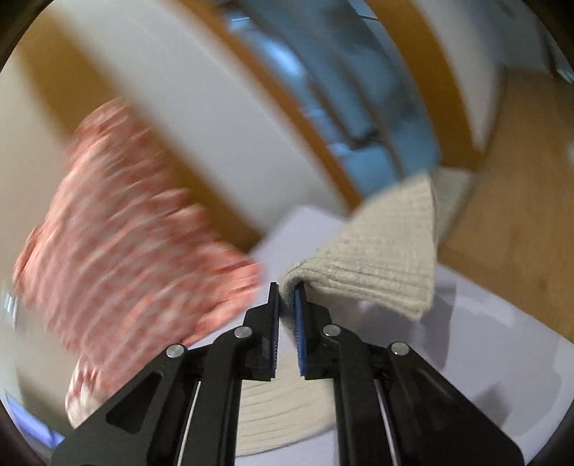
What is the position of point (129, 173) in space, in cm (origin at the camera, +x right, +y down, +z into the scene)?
(-27.1, -10.3, 30.1)

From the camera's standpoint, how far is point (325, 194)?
20.46 inches

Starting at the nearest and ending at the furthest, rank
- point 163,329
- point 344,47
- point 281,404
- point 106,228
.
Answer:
point 281,404
point 106,228
point 163,329
point 344,47

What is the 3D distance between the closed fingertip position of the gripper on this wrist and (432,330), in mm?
141

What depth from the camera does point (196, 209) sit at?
0.39m

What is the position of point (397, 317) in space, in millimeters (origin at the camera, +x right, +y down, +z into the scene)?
(107, 82, 184)

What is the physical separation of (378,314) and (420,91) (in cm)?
129.5

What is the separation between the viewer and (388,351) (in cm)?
6.5

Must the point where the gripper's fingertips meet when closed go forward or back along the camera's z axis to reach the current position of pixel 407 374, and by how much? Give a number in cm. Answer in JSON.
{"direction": "back", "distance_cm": 7.7}

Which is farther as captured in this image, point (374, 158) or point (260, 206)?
point (374, 158)

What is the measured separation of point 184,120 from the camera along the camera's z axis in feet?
1.17

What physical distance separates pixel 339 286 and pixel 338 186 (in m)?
0.44

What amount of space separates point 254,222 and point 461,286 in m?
0.40

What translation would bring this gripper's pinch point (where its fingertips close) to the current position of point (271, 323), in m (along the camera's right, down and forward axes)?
(-0.008, 0.002, -0.040)

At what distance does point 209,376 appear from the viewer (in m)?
0.06

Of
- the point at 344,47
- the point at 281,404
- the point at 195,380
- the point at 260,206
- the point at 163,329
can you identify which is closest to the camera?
the point at 195,380

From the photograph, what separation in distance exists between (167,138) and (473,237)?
1.16m

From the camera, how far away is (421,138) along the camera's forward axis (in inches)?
41.07

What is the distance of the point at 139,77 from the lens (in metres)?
0.29

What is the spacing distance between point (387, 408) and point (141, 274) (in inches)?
14.95

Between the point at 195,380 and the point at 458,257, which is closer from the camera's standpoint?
the point at 195,380

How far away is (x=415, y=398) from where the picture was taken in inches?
1.70

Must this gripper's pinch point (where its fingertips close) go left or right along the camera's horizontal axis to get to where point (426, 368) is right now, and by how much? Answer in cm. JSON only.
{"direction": "right", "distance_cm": 4.5}

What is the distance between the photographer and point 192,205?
1.290ft

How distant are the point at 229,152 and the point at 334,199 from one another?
0.27m

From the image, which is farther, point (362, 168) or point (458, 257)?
point (362, 168)

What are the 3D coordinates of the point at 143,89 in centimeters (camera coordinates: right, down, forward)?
(-28.7, -28.8, 30.2)
